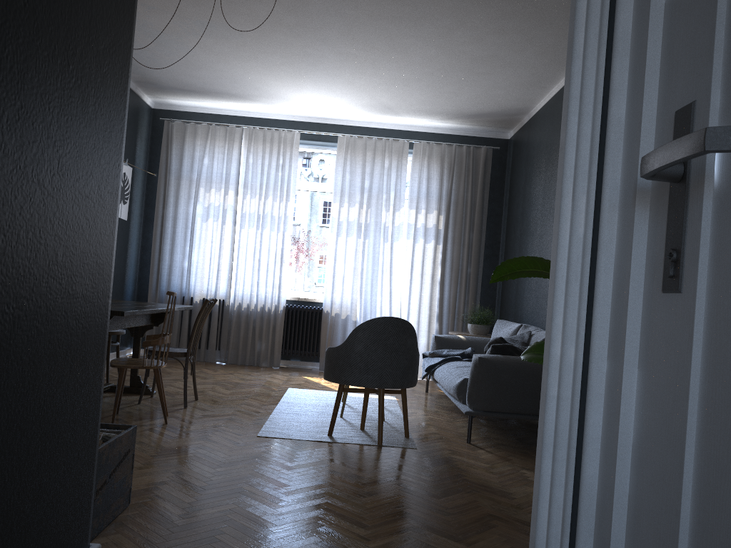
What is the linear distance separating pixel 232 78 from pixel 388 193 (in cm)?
215

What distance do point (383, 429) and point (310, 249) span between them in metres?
3.76

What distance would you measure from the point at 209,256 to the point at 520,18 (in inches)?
173

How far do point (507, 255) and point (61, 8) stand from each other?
6223 mm

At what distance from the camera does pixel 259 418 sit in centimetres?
448

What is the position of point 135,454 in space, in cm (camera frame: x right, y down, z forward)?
(-121, 89, 333)

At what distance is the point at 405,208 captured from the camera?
7.82m

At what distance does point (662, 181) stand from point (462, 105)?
6.26m

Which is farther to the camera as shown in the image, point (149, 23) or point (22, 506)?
point (149, 23)

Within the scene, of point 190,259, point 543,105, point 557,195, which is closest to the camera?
point 557,195

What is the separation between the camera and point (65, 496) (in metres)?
1.78

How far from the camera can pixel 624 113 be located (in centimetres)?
83

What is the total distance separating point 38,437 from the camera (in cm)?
159

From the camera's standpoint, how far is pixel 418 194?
291 inches

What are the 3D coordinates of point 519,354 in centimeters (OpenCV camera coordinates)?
(108, 50, 443)

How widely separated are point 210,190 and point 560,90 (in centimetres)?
401

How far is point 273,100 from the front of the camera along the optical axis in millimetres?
7013

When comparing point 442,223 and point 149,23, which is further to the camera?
point 442,223

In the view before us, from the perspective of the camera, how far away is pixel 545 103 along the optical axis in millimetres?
6214

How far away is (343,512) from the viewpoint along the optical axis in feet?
8.85

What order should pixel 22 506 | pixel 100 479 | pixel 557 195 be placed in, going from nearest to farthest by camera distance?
1. pixel 557 195
2. pixel 22 506
3. pixel 100 479

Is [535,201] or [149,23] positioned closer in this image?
[149,23]

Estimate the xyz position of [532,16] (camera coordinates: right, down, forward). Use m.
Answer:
(1.19, -1.90, 4.49)
